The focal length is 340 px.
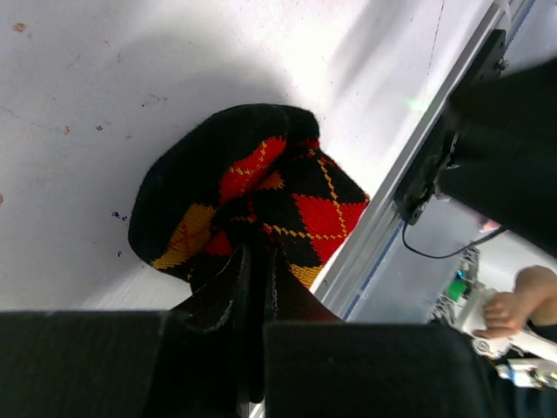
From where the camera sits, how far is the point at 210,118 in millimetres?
135

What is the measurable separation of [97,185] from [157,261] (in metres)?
0.036

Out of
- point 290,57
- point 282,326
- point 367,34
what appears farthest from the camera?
point 367,34

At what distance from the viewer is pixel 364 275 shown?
1.079 ft

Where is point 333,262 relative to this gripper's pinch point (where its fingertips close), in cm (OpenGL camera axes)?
(5.1, -2.3, -12.4)

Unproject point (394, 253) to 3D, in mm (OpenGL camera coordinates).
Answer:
(126, -46, -363)

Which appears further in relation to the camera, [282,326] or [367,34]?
[367,34]

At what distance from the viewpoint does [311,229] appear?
0.142m

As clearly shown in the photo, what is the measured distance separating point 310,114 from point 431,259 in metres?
0.439

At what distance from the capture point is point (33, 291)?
4.48 inches

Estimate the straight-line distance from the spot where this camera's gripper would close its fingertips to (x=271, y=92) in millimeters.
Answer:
72

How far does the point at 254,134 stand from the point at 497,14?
1.068 ft

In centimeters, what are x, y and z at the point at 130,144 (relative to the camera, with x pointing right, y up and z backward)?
(-5.1, 2.3, -11.8)

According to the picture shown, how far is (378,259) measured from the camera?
33.7cm

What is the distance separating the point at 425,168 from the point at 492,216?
0.563 feet

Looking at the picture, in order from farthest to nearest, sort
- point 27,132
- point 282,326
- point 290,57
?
1. point 290,57
2. point 27,132
3. point 282,326

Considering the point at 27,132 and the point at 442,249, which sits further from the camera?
the point at 442,249

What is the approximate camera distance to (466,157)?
31.5cm

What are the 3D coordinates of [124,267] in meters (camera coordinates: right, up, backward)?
(-0.061, -0.023, -0.136)

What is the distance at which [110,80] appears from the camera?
0.106 meters

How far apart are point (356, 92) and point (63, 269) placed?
17.5 cm

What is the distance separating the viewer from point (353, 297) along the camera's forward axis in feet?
1.086

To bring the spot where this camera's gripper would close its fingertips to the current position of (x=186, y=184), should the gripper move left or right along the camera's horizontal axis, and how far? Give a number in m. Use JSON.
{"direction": "left", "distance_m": 0.027}

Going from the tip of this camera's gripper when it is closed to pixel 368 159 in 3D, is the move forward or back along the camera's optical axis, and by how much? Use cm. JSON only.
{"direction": "forward", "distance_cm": 10.0}

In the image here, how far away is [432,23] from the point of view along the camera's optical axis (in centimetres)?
23.9
